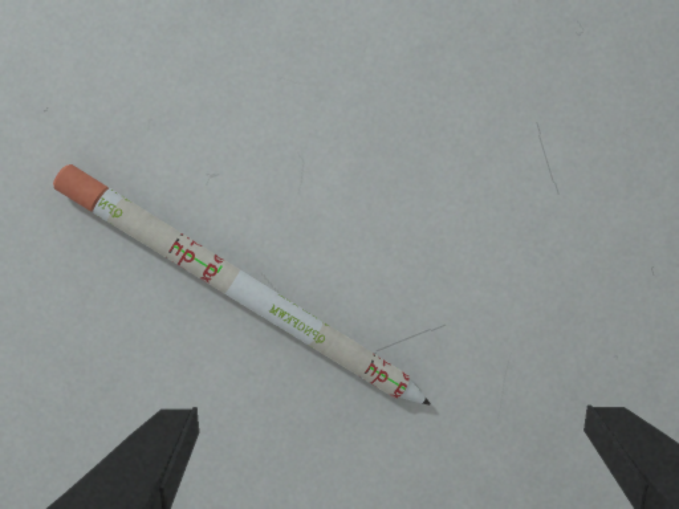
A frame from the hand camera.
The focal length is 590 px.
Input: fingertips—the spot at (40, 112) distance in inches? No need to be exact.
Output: 6 in
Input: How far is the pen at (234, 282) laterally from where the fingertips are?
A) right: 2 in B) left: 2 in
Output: B)
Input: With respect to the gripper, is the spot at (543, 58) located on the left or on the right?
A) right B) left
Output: A)
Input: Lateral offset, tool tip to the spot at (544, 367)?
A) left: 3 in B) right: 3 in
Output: B)
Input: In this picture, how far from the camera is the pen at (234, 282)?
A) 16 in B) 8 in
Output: B)
